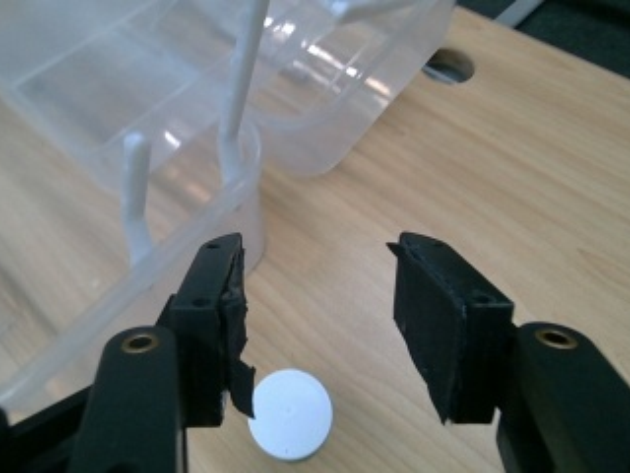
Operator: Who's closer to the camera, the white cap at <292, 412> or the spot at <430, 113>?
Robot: The white cap at <292, 412>
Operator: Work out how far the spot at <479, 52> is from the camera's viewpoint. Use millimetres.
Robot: Roughly 407 mm
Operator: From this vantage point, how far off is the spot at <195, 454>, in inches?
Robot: Roughly 9.2 in
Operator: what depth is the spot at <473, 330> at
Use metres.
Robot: Roughly 0.073 m
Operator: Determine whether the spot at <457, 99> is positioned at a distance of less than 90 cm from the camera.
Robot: Yep
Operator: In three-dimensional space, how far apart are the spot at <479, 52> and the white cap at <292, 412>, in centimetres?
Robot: Roughly 36.8 cm
